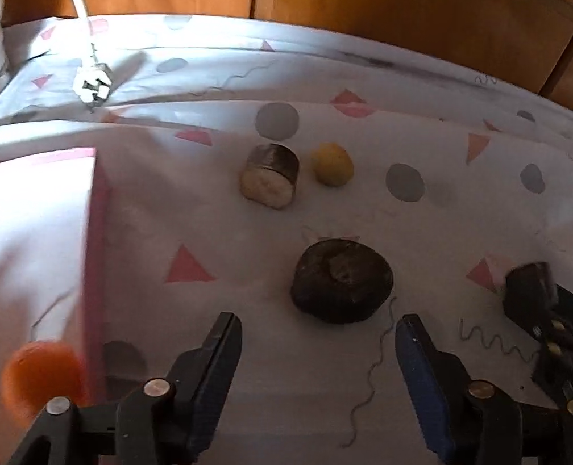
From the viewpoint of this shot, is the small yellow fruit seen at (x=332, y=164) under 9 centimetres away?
no

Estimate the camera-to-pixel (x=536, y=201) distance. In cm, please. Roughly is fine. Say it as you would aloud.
twenty-five centimetres

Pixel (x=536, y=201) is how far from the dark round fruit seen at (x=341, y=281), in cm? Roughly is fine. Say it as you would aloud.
twenty-two centimetres

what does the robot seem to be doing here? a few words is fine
picking up small objects

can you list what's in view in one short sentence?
there's a dark round object, a small yellowish round one, a small two-tone cylinder, an orange round thing by a pink-edged white tray, and black gripper parts, over a patterned cloth.

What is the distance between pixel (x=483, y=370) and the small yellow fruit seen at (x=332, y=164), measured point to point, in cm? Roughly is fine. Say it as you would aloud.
sixteen centimetres

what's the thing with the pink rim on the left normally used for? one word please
holding

